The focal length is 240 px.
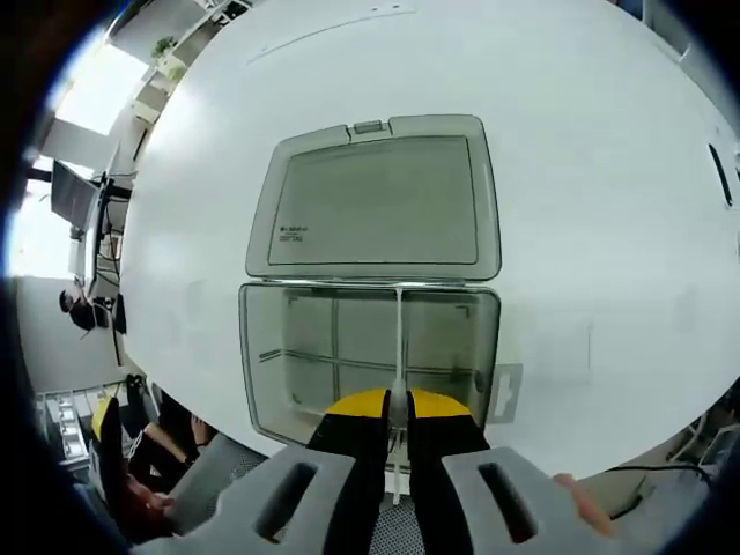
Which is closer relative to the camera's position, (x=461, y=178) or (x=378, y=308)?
(x=461, y=178)

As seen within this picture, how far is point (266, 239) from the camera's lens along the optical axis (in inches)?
6.37

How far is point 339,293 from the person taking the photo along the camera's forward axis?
0.178 meters

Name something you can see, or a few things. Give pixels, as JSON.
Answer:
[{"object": "divider", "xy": [399, 347]}]

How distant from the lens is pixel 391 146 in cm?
15.5

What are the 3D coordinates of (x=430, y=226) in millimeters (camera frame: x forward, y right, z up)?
(141, 26, 34)

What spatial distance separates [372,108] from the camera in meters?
0.178

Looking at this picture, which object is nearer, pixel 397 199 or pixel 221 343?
pixel 397 199

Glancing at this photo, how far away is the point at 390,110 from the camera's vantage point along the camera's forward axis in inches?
6.87

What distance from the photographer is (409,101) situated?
0.171 meters

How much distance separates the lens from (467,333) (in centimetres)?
15.7

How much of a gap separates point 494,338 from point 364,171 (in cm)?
13.4

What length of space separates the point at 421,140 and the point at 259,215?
132mm

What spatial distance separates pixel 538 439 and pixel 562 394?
0.142 feet

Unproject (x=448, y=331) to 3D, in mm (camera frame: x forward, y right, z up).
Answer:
(161, 41, -33)

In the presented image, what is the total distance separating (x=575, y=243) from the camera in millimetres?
140

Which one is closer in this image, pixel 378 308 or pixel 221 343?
pixel 378 308

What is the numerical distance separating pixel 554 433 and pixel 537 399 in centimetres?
4.4
